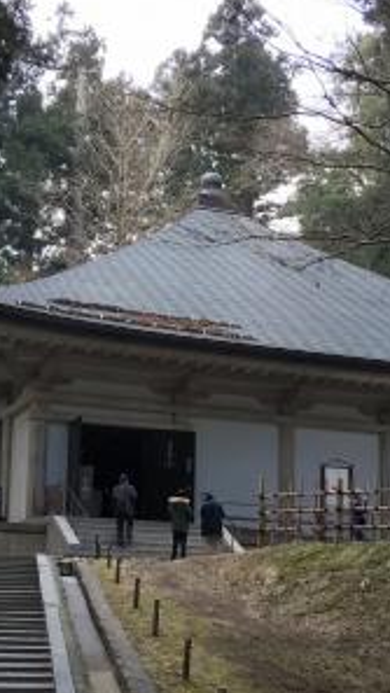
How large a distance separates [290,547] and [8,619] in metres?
4.28

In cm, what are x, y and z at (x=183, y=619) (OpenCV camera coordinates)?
(-12, 268, 1172)

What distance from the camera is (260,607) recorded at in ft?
43.2

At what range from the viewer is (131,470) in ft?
80.4

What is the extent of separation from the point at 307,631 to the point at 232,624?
0.77m

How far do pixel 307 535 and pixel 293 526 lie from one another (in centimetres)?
33

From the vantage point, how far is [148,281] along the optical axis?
24.5 metres

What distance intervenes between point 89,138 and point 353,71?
2855 centimetres

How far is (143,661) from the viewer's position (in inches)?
378

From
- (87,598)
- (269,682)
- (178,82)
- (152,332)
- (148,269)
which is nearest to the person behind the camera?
(269,682)

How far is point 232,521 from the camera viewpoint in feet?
73.8

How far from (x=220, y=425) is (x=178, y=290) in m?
3.07

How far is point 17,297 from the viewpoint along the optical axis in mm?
21471

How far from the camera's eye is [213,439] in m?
23.2

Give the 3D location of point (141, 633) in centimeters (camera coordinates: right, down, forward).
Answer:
(-49, 260, 1079)

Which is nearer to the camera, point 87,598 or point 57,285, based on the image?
point 87,598

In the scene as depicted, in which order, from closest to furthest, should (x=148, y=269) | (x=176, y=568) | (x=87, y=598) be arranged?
1. (x=87, y=598)
2. (x=176, y=568)
3. (x=148, y=269)

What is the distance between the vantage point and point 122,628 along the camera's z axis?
35.6 feet

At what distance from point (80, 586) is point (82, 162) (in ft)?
98.4

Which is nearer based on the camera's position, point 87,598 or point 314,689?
point 314,689

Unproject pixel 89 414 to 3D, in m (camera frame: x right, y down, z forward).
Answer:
(-1.96, 1.26, 22.23)

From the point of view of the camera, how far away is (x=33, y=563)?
1579 cm

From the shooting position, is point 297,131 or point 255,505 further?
point 255,505
